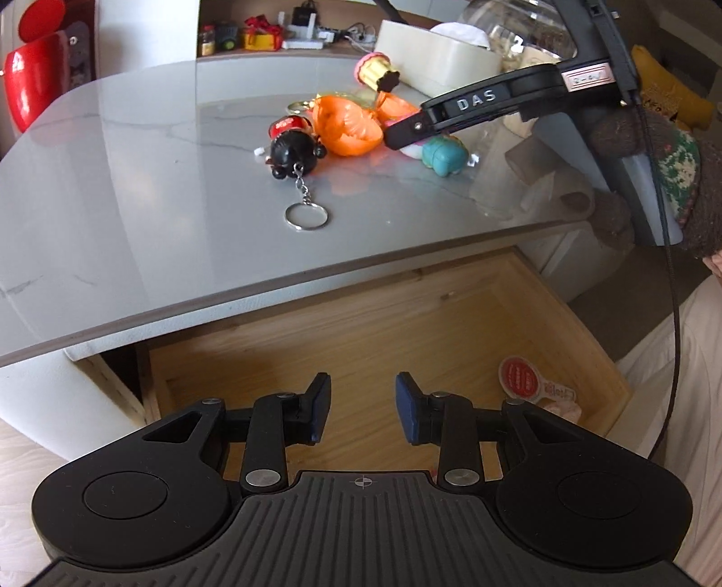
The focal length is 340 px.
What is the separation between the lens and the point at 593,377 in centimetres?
30.7

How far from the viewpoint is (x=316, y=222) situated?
17.8 centimetres

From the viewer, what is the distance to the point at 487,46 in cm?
35.1

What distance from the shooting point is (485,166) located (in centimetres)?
28.2

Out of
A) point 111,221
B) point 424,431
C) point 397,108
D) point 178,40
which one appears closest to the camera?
point 424,431

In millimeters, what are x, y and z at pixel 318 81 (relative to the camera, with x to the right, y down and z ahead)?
(-57, -287, 384)

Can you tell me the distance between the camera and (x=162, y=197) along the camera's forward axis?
0.558 ft

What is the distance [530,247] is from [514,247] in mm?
22

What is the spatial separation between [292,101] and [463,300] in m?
0.299

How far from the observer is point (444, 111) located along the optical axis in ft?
0.584

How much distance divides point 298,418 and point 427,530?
0.055 metres

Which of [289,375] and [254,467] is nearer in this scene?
[254,467]

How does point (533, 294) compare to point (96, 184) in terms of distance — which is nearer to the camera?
point (96, 184)

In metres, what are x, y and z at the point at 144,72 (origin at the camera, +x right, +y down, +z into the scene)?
(-0.360, -0.370, 0.380)

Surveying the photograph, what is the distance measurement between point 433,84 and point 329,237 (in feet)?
1.191

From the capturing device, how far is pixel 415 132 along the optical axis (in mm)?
201

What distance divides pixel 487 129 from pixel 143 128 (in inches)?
15.54

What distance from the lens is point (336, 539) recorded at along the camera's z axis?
0.045 metres

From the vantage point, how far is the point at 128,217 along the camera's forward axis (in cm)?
15.4

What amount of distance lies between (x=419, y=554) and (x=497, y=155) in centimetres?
35.9

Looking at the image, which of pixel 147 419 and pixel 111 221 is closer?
pixel 111 221

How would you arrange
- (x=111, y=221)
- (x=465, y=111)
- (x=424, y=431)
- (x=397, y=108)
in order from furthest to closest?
1. (x=397, y=108)
2. (x=465, y=111)
3. (x=111, y=221)
4. (x=424, y=431)

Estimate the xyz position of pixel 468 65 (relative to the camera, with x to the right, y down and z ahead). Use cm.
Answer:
(14.3, -31.0, 36.0)
